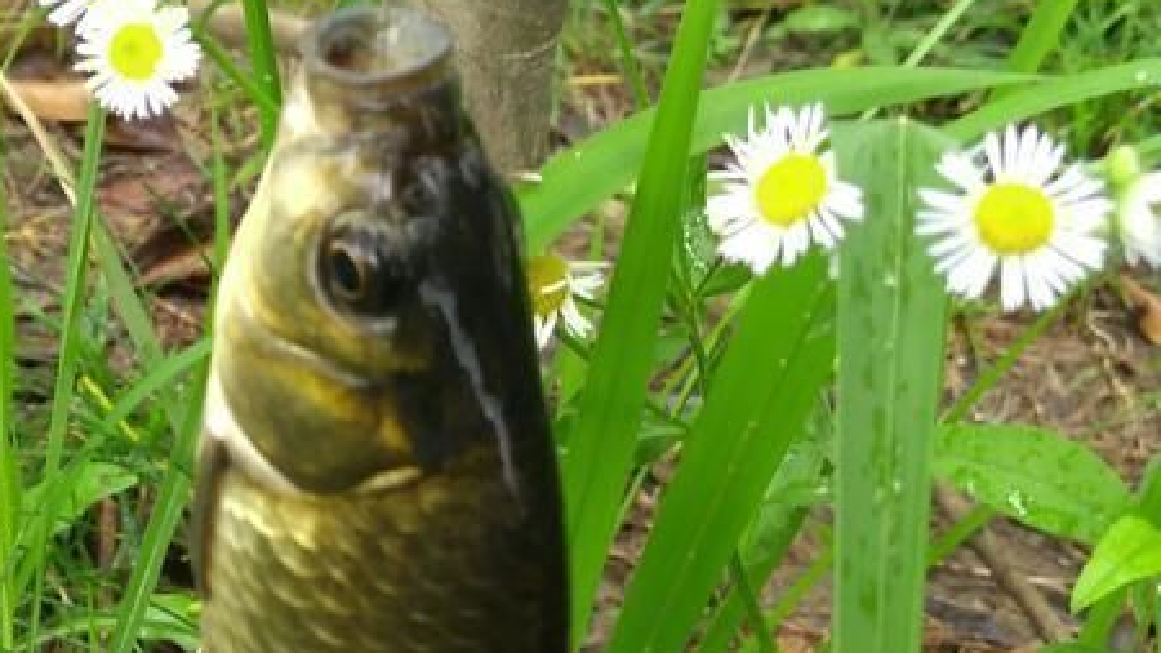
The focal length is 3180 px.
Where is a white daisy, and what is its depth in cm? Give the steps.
Location: (1015, 220)
Edge pixels: (922, 205), (1102, 233)
Size in pixels = √((1102 − 922)² + (233 − 205)²) = 182 px
Actual size ≈ 1.6 cm
Depth = focal length × actual size ÷ size in pixels = 3180 × 1.6 ÷ 182 = 28.0 cm
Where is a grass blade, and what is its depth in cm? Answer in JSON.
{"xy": [875, 649], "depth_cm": 25.0}
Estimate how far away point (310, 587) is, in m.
0.257
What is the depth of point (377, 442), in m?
0.253
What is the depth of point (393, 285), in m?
0.249
